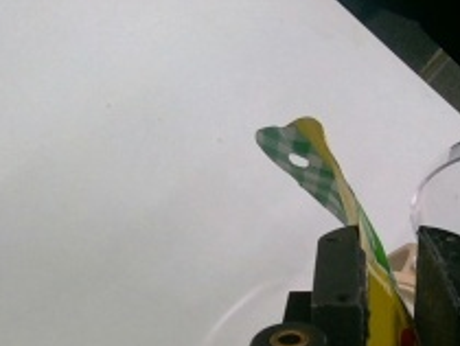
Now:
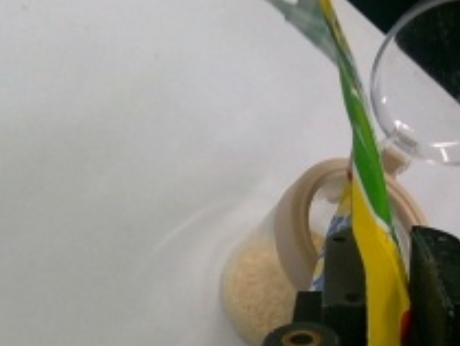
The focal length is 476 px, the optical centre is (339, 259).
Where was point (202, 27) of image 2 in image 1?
[264, 107]
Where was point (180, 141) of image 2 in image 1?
[238, 224]
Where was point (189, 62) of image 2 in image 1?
[250, 144]
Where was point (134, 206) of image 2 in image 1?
[194, 291]
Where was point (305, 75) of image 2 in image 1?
[359, 147]
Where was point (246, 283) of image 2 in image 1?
out of view
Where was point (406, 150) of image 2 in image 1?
hidden
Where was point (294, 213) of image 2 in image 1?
hidden
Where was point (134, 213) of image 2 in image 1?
[194, 297]
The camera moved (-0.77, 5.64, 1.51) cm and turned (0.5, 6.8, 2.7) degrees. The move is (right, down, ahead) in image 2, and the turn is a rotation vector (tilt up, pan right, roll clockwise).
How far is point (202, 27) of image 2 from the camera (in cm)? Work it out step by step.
In image 1: (264, 107)
Lens distortion: small
With the camera's turn undone = (264, 107) rotated by (-0.5, -6.8, -2.7) degrees = (198, 113)
Parallax in y = 113 - 27 = 86 px
Pixels from centre = 113 - 259 = -146 px
Depth = (focal length * move down - pixels from centre * move ahead) / parallax = (476 * 5.64 - (-146) * 1.51) / 86 = (2684.64 - (-220.46)) / 86 = 2905.1 / 86 = 33.8 cm
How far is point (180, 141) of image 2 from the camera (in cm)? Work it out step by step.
In image 1: (238, 224)
Lens distortion: small
With the camera's turn undone = (238, 224) rotated by (-0.5, -6.8, -2.7) degrees = (176, 233)
Parallax in y = 233 - 141 = 92 px
Pixels from centre = 233 - 259 = -26 px
Depth = (focal length * move down - pixels from centre * move ahead) / parallax = (476 * 5.64 - (-26) * 1.51) / 92 = (2684.64 - (-39.26)) / 92 = 2723.9 / 92 = 29.6 cm
